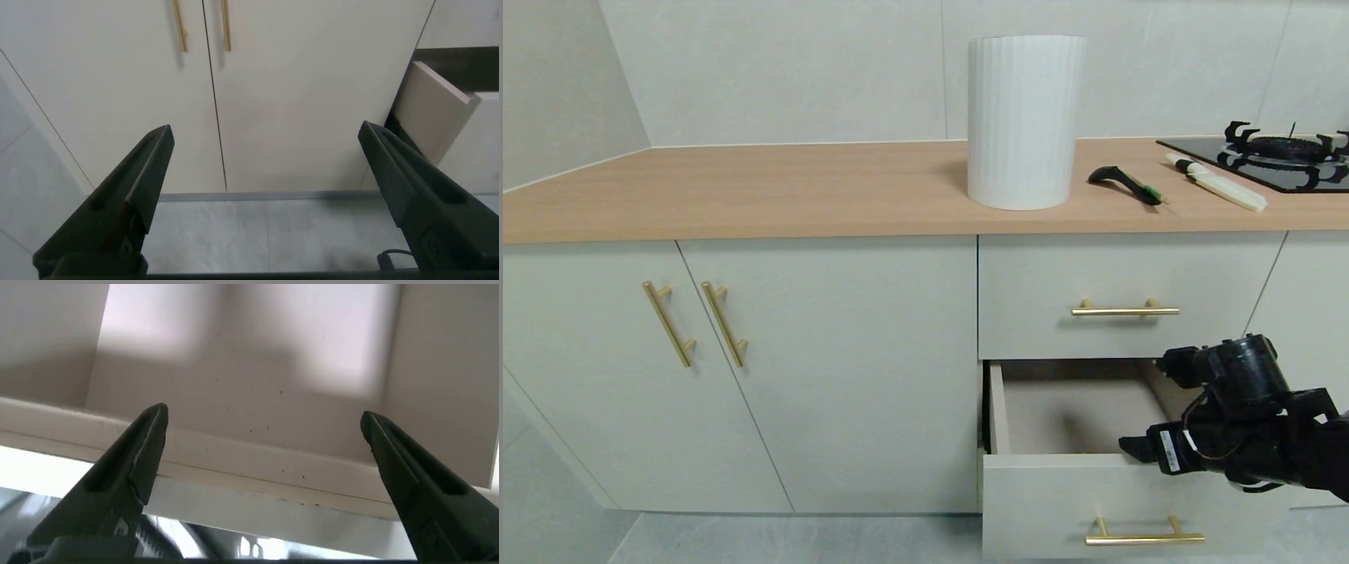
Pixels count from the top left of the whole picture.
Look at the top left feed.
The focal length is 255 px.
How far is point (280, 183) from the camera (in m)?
0.741
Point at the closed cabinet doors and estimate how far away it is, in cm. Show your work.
Location: (204, 85)
Opposite edges: (32, 96), (214, 96)
Span in the image = 214 - 32 = 182 px
Actual span ≈ 39.0 cm
Depth = focal length × actual span / span in the image = 255 × 39.0 / 182 = 54.6 cm
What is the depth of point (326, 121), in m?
0.600
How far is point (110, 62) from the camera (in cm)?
49.3
